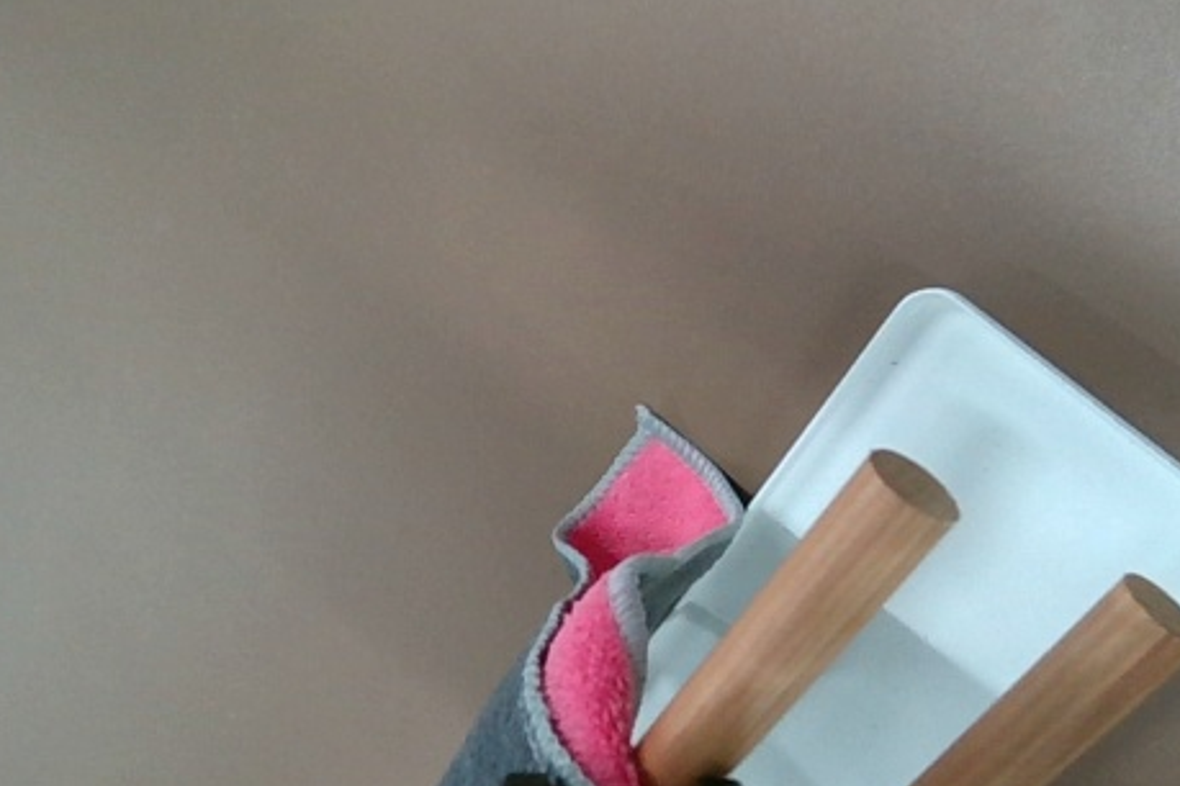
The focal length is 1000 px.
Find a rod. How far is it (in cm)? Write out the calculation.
Pixel: (787, 620)
Endpoints: (749, 605), (824, 668)
Apparent span = √((824 − 749)² + (668 − 605)²) = 98 px
Actual span ≈ 1.5 cm
Distance = focal length × actual span ÷ apparent span = 1000 × 1.5 ÷ 98 = 15.3 cm
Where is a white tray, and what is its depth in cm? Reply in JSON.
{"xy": [1009, 450], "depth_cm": 24.8}
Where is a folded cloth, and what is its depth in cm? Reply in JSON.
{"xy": [600, 689], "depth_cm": 16.6}
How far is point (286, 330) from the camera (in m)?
0.346
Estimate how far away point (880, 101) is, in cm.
24.2
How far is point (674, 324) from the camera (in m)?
0.281
